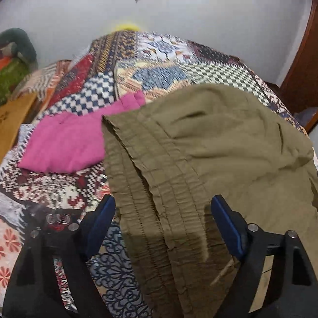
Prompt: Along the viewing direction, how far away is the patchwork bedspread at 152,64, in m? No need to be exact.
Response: 0.38m.

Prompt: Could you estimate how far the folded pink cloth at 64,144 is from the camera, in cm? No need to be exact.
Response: 22cm.

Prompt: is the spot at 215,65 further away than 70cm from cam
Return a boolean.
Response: False

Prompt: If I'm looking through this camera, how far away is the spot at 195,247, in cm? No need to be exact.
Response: 10cm.

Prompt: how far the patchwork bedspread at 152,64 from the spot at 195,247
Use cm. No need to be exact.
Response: 45cm.

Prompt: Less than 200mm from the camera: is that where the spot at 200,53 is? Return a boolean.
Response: False

